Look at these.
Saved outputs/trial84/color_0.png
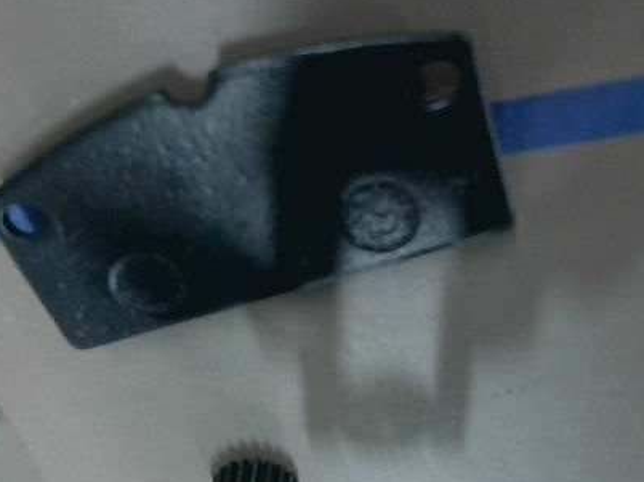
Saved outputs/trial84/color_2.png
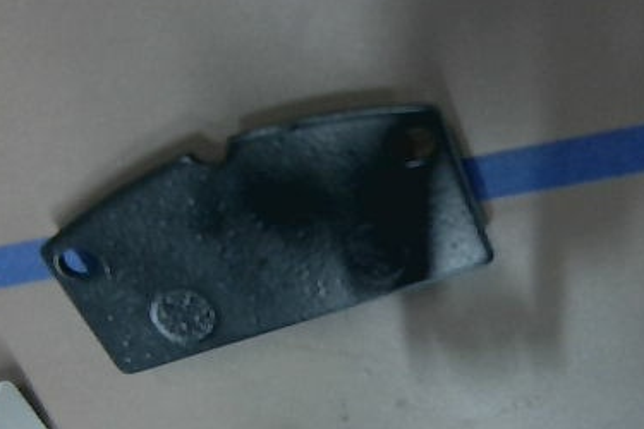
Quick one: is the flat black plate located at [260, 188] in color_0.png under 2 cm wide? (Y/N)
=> N.
